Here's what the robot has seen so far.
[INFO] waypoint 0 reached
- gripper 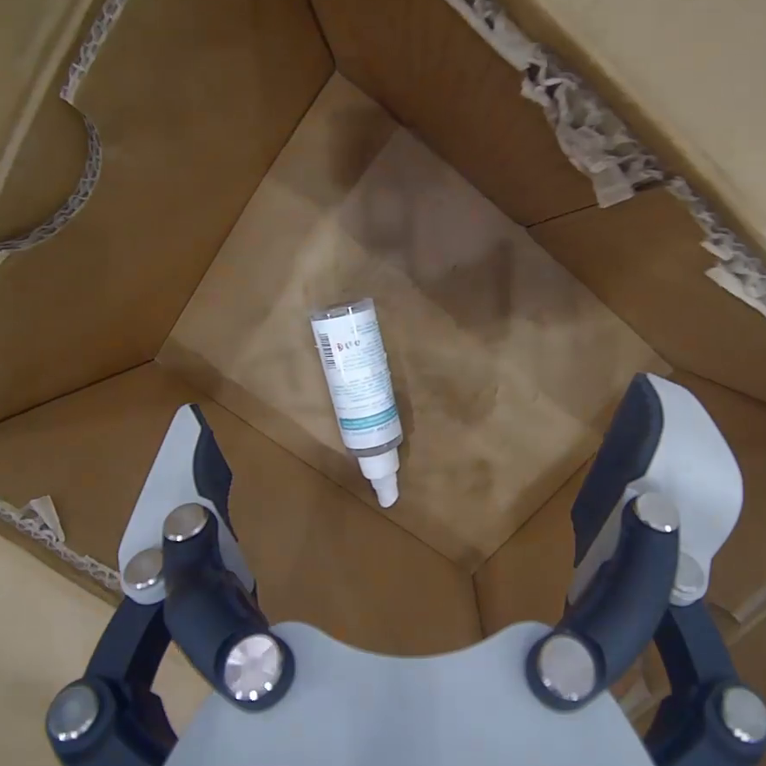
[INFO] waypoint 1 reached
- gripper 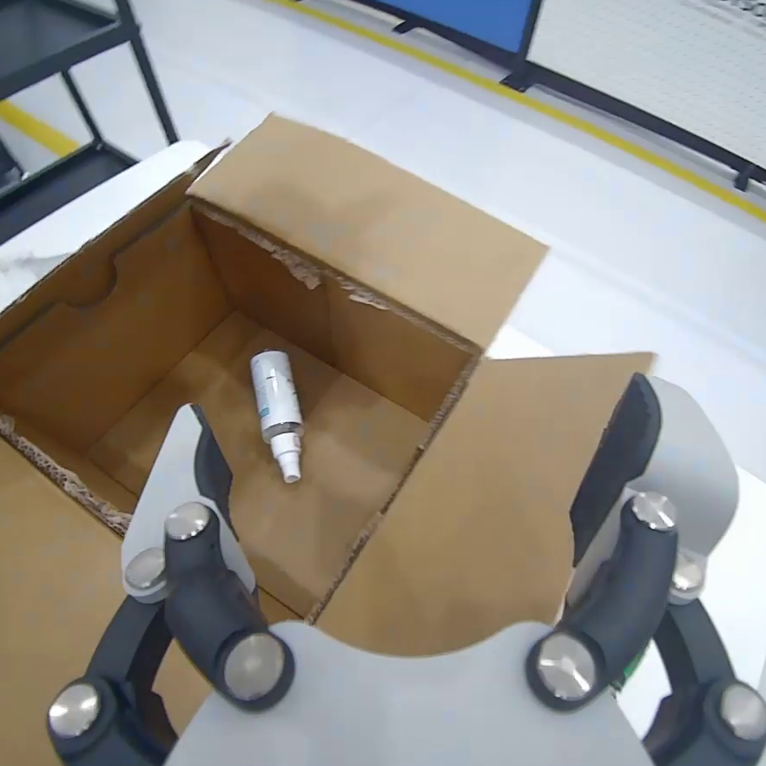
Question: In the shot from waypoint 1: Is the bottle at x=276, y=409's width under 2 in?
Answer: Yep.

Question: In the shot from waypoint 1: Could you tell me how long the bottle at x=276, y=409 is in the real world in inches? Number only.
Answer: 5.1

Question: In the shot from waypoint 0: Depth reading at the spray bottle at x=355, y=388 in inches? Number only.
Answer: 9.9

